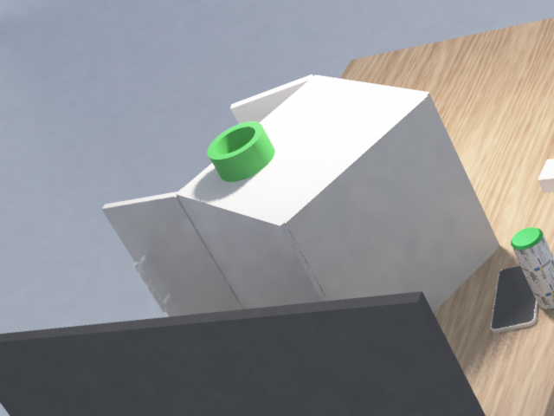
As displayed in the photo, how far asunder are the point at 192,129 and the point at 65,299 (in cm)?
93.0

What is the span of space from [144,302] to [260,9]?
191.6 cm

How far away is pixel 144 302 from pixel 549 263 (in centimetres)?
230.7

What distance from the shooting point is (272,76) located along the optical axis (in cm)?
526.4

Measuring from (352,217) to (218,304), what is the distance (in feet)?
1.347

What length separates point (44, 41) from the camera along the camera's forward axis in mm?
6766

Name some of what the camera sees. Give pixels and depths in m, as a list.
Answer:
- can (536, 263): 2.199 m
- phone (513, 302): 2.296 m

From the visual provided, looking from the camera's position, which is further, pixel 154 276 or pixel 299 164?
pixel 154 276

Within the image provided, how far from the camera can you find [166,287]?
2.571 metres

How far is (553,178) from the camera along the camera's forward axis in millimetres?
2493

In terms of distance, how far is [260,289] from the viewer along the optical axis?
2.414m

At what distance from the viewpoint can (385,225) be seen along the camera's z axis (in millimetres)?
2289

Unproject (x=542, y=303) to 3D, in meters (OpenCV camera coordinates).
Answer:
(0.423, 0.153, 2.247)

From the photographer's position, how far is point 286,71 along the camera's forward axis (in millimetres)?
5246

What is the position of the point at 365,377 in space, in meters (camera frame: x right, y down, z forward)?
(0.119, 0.227, 1.891)

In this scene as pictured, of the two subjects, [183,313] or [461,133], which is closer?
[183,313]

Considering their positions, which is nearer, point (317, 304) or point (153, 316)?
point (317, 304)

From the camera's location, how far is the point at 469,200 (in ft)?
7.842
